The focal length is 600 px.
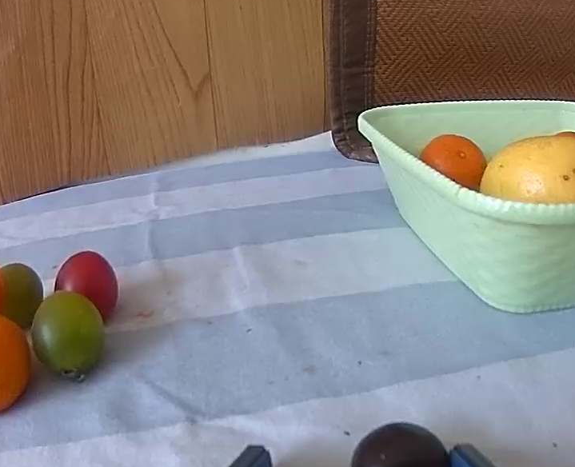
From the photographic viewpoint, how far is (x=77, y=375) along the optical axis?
0.209m

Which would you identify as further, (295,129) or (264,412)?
(295,129)

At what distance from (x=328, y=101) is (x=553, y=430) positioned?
35.9cm

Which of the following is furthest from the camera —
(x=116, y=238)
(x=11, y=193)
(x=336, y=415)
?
(x=11, y=193)

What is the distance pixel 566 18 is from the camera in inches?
18.67

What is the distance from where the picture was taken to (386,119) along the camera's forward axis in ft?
1.098

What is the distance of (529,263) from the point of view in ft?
0.678

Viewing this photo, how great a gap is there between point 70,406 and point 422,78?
0.389 meters

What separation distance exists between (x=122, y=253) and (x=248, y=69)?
0.210 metres

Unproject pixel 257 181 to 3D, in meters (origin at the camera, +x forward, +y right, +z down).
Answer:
(0.407, -0.020, -0.035)

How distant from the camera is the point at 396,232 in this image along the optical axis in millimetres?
304

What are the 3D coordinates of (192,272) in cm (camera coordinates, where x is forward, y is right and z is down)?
(28.1, -4.5, 1.8)

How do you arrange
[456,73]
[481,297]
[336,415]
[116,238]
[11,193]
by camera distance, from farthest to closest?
[456,73], [11,193], [116,238], [481,297], [336,415]

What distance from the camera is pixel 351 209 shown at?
13.32 inches

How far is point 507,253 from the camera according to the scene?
0.678 feet

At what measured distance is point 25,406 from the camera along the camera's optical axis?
198 millimetres

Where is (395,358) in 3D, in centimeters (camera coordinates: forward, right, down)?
(20.8, 3.8, 4.5)

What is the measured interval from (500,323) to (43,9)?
0.382m

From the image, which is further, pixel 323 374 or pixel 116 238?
pixel 116 238

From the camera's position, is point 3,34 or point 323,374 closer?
point 323,374

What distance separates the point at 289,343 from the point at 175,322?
0.051 m

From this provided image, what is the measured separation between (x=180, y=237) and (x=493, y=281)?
17.0 cm

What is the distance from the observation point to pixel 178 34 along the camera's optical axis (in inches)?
17.08
